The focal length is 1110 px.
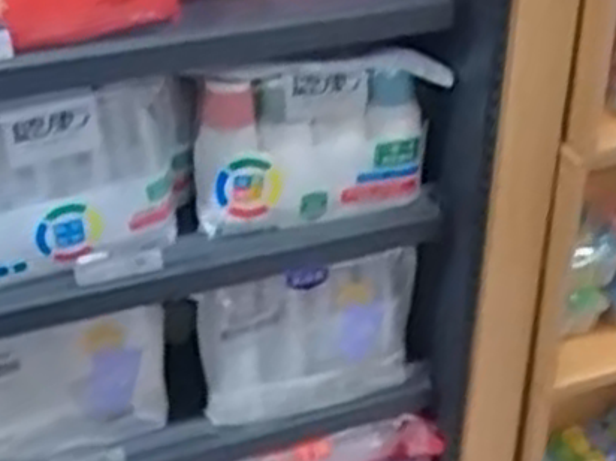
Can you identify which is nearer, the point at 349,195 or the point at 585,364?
the point at 349,195

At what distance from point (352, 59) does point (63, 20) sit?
1.128 ft

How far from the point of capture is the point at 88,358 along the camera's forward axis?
4.677ft

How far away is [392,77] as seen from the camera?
1.350 meters

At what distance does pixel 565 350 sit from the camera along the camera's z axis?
159.0 cm

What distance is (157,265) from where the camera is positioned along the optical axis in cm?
135.0

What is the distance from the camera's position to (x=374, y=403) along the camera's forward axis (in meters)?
1.616

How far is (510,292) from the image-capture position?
1562 millimetres

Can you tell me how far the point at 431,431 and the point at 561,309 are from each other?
0.883ft

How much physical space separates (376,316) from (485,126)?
1.077 ft

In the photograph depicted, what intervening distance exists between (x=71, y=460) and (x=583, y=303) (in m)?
0.731

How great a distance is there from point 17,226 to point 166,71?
0.811ft

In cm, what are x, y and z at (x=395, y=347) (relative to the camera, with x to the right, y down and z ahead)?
(12.5, 16.7, 159.0)

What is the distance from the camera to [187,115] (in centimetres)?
136.1

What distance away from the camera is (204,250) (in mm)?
1429

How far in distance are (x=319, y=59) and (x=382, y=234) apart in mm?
263

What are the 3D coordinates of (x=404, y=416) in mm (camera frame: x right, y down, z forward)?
(140, 270, 1618)

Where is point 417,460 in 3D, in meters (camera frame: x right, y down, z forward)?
(0.162, 0.337, 1.644)

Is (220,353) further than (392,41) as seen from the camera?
Yes

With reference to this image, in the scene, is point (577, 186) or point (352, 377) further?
point (352, 377)

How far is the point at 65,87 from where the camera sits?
1.223 m
